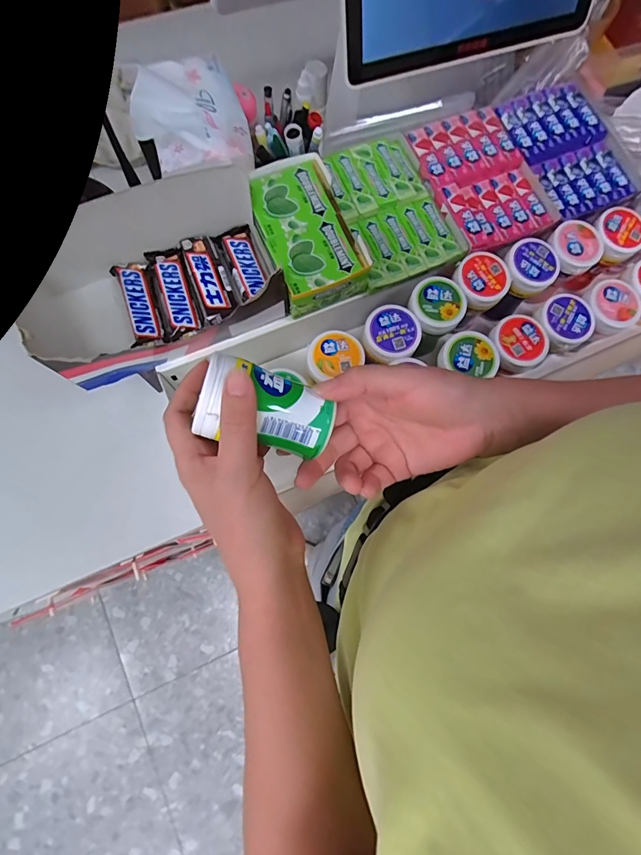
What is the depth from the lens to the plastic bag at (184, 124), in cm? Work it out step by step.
Opposite edges: (130, 122), (247, 122)
Real size parallel to the image plane: about 10.8 cm
Apparent size = 247 - 130 = 117 px
Focal length: about 400 px
Distance from the camera = focal length * real size / apparent size = 400 * 10.8 / 117 = 36.9 cm
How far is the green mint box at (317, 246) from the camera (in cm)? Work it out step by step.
Opposite edges: (280, 161), (336, 302)
Real size parallel to the image plane: about 14.6 cm
Apparent size = sqrt((336 - 280)^2 + (302 - 161)^2) = 152 px
Distance from the camera = focal length * real size / apparent size = 400 * 14.6 / 152 = 38.4 cm
